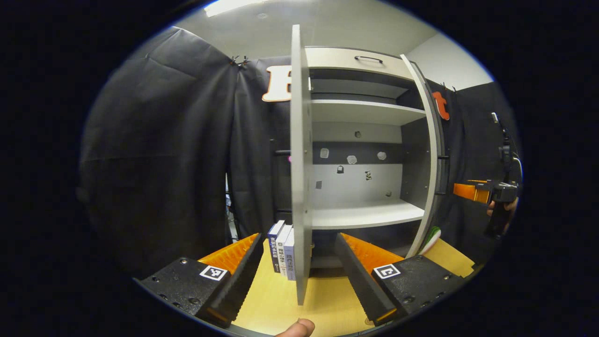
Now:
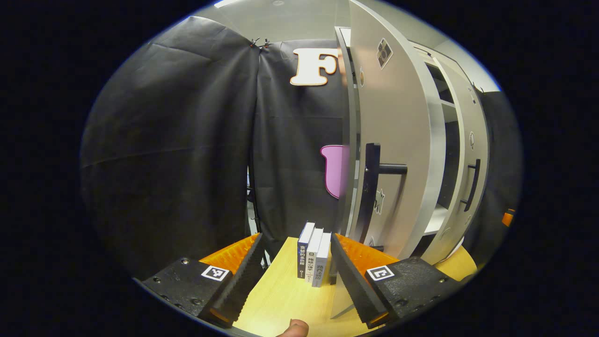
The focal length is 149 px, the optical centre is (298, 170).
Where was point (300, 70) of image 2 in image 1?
[271, 88]
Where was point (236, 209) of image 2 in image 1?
[217, 211]
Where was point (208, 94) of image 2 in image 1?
[193, 110]
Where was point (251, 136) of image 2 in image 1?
[228, 147]
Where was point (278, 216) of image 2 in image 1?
[254, 218]
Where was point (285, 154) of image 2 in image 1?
[258, 162]
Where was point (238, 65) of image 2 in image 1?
[219, 83]
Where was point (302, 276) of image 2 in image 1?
[278, 270]
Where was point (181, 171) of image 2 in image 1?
[172, 173]
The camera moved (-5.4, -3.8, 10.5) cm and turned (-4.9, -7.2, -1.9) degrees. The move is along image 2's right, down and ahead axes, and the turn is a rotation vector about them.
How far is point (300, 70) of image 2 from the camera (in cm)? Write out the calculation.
Match in image 1: (271, 88)
Lens distortion: too large to triangulate
Depth ≈ 58.0 cm
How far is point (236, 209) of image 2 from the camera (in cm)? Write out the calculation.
Match in image 1: (217, 211)
Lens distortion: too large to triangulate
Depth ≈ 57.6 cm
